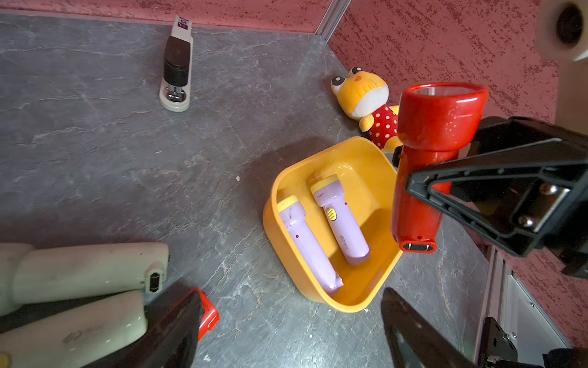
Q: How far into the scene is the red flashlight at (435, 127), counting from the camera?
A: 5.0 in or so.
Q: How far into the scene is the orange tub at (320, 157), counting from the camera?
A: 11.3 in or so.
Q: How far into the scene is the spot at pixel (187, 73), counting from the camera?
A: 10.0 in or so.
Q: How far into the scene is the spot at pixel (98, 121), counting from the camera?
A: 9.1 in or so.
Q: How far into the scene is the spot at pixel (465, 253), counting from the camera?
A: 18.3 in or so.
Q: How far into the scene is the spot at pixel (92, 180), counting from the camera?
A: 8.1 in or so.
